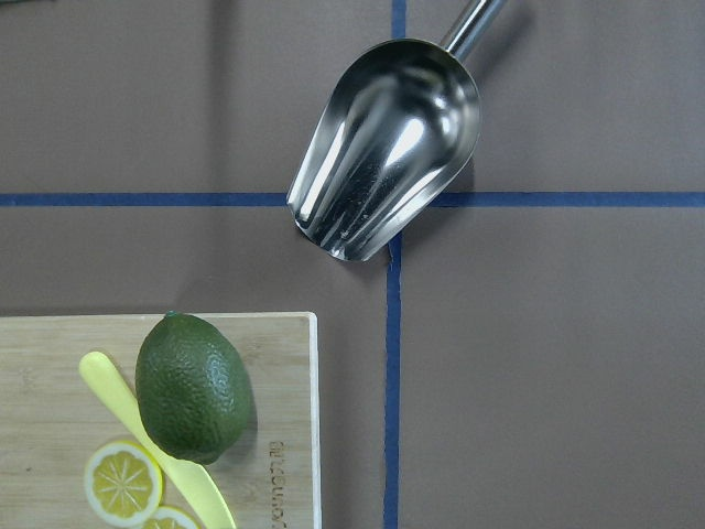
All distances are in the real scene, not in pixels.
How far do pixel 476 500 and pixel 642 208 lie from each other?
0.229 metres

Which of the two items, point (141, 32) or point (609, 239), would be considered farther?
point (141, 32)

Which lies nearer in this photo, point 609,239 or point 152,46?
point 609,239

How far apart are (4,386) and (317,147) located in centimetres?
28.3

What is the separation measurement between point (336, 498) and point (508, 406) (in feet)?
0.446

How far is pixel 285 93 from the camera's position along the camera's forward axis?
0.371 m

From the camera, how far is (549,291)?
13.75 inches

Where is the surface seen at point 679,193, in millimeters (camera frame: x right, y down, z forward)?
(220, -47, 343)

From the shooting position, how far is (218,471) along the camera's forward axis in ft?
1.146

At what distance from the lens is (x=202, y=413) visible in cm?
29.4

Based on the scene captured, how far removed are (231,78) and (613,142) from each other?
0.898ft

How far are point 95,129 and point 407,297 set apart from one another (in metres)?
0.265

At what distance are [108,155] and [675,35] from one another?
41.3 cm

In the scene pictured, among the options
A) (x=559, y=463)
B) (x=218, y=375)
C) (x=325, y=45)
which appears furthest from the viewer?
(x=325, y=45)

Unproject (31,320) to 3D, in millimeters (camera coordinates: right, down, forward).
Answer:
(-233, 41, 367)

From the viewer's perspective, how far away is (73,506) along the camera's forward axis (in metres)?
0.358

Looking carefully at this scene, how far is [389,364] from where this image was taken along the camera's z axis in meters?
0.357

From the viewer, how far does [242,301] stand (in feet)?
1.208

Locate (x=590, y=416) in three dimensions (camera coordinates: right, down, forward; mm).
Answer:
(160, 104, 344)

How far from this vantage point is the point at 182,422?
29.3 centimetres

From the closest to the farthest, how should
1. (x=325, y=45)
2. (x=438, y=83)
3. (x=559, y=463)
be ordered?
(x=438, y=83) < (x=559, y=463) < (x=325, y=45)

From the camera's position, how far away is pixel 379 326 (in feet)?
1.176
